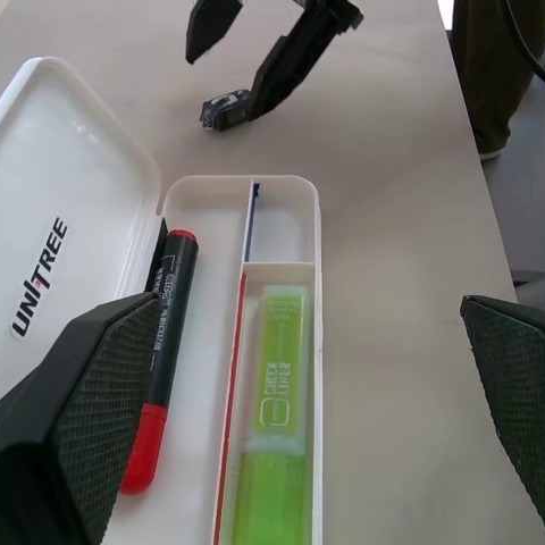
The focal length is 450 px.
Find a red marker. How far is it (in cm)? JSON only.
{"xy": [173, 284], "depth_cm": 20.9}
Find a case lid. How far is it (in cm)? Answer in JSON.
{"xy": [41, 224], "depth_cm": 16.5}
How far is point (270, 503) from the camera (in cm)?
16.8
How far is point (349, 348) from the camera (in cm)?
20.0
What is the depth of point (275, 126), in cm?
28.4
